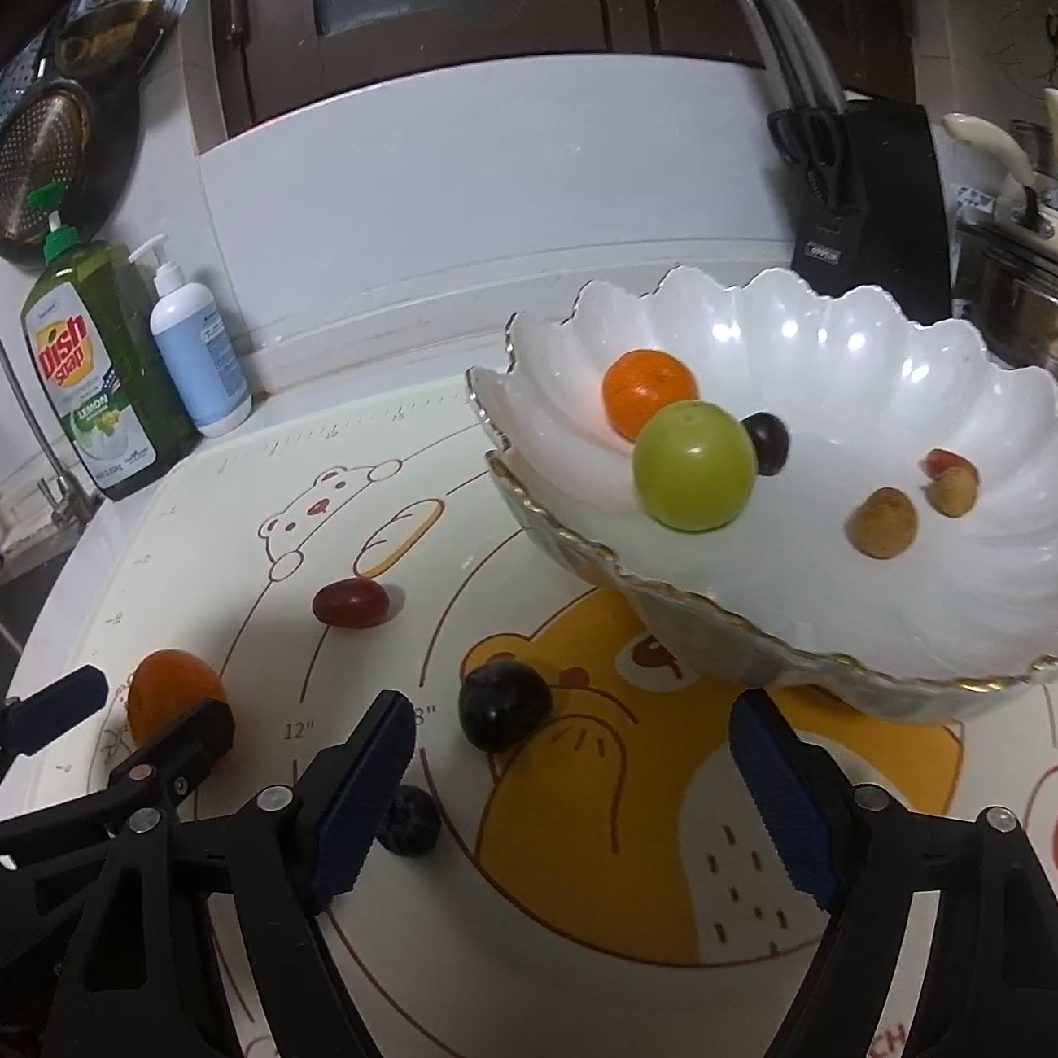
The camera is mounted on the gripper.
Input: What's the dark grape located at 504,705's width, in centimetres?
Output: Maybe 2.9 centimetres.
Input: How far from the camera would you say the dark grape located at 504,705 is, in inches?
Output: It's 5.5 inches away.
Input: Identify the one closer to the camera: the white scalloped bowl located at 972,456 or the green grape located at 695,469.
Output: Should be the green grape.
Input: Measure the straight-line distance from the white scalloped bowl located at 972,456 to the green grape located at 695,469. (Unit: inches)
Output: About 6.9 inches apart.
